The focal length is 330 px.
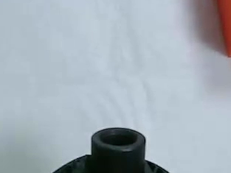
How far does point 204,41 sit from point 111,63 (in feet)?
0.215

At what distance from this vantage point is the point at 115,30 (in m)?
0.227

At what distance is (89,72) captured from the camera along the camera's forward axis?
0.215 m

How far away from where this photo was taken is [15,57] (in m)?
0.217

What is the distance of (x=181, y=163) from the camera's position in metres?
0.196

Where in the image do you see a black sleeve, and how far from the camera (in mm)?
(117, 147), 119 mm

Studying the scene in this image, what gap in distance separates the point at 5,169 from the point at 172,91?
0.112 metres

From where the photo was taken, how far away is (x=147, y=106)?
8.21 inches

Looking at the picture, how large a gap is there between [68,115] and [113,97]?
0.030 m

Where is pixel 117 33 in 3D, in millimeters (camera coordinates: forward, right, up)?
(226, 1, 35)

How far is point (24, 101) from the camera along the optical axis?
0.206m

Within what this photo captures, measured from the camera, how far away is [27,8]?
0.754 ft

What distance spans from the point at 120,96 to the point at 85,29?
0.051 metres

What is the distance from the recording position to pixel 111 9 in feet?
0.763

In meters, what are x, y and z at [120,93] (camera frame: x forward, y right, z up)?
(0.211, 0.003, -0.005)
